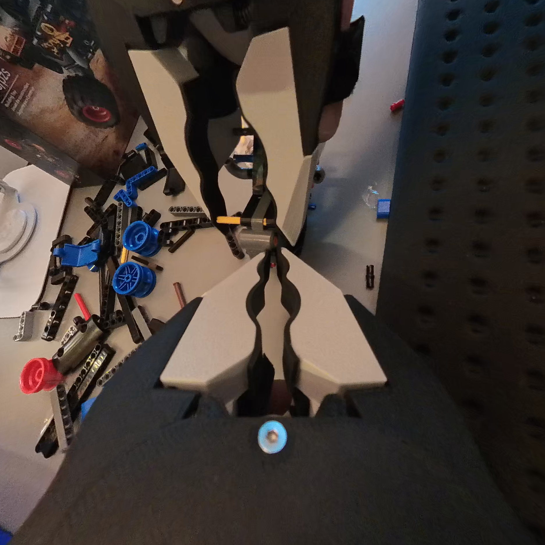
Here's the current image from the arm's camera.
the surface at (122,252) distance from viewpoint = 9.6in
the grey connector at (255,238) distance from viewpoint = 5.6in
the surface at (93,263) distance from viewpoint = 9.6in
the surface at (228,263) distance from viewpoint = 8.1in
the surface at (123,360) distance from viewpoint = 8.0in
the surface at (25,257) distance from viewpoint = 11.5in
